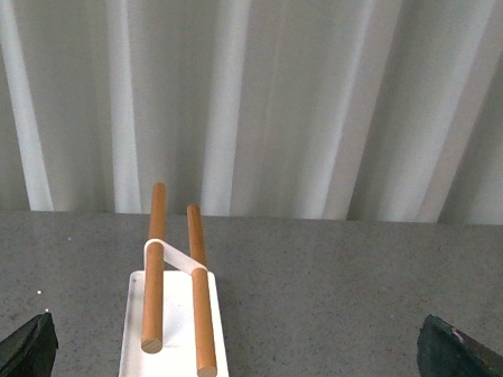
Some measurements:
**Looking down the gripper's axis, how far ahead of the tips is the wooden rod at column 199, row 277?**
25.8 cm

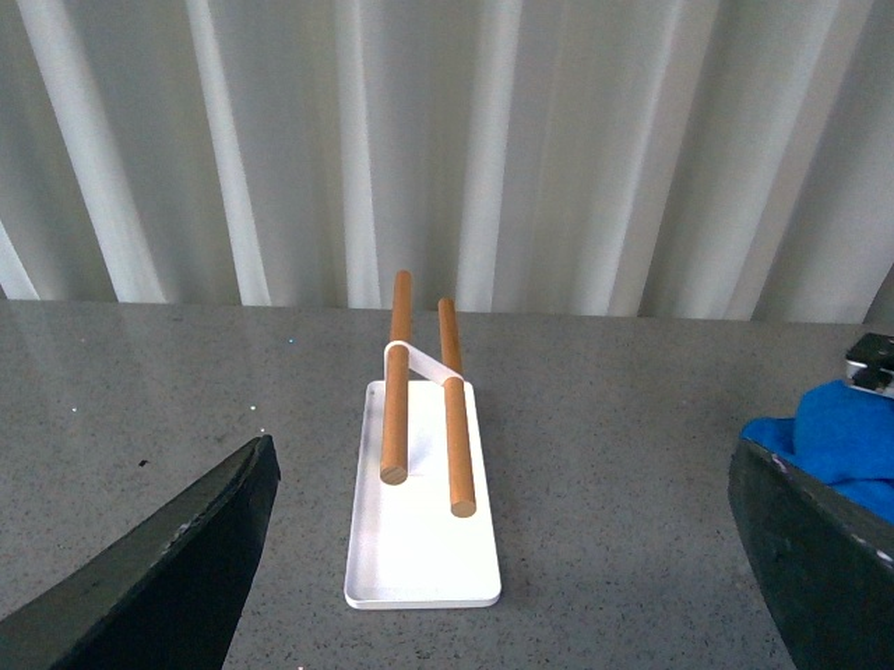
**Looking down the gripper's axis, how far ahead of the tips is the towel at column 840, row 433?**
21.3 cm

